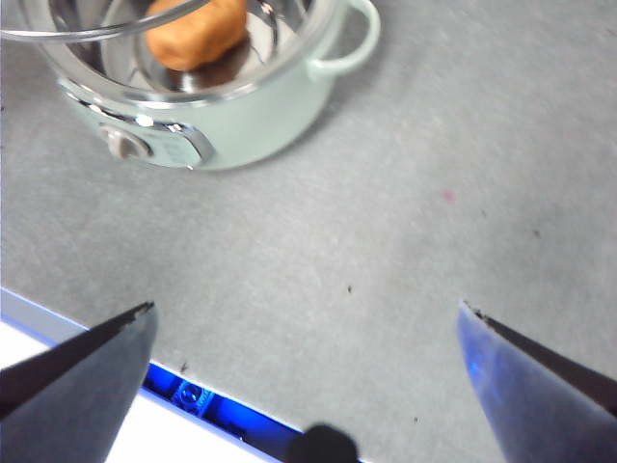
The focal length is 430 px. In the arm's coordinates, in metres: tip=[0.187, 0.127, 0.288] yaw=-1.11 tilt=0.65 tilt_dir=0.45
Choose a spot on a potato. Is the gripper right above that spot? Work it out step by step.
Potato: pixel (195, 31)
Where the gripper would land: (310, 348)
Error right in the picture ≈ -0.095 m
Error up in the picture ≈ 0.237 m
Picture right, in the arm's axes = (cos(yaw), sin(yaw)) = (cos(-1.11), sin(-1.11)) = (0.445, -0.896)
Picture up, in the arm's axes = (-sin(yaw), cos(yaw)) = (0.896, 0.445)
Move = error right * picture right + error up * picture up = -0.095 * (0.445, -0.896) + 0.237 * (0.896, 0.445) = (0.170, 0.191) m
Goal = tip + move = (0.187, 0.127) + (0.170, 0.191) = (0.357, 0.318) m
Distance to move = sqrt(0.170^2 + 0.191^2) = 0.256 m
Lined up (within 0.02 m)? 0.256 >= 0.02, so no
